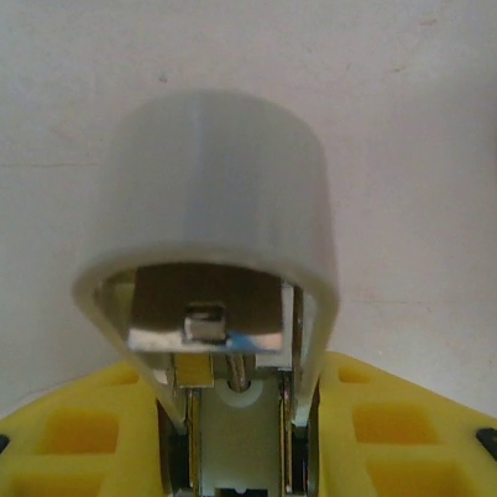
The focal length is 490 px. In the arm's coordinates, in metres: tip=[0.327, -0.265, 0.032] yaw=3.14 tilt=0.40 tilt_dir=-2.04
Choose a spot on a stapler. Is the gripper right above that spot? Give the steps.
Stapler: pixel (209, 200)
Spot straight below the gripper: (242, 380)
Offset right in the picture: about -0.010 m
Offset up in the picture: about 0.039 m
Picture right, in the arm's axes = (cos(yaw), sin(yaw)) = (cos(3.14), sin(3.14)) = (-1.000, 0.002)
Picture up, in the arm's axes = (-sin(yaw), cos(yaw)) = (-0.002, -1.000)
Move = offset right * picture right + offset up * picture up = -0.010 * (-1.000, 0.002) + 0.039 * (-0.002, -1.000) = (0.010, -0.039) m
New position = tip + move = (0.327, -0.265) + (0.010, -0.039) = (0.337, -0.304) m
Distance to move = sqrt(0.010^2 + (-0.039)^2) = 0.040 m
Lined up (within 0.02 m)? 0.040 >= 0.02, so no
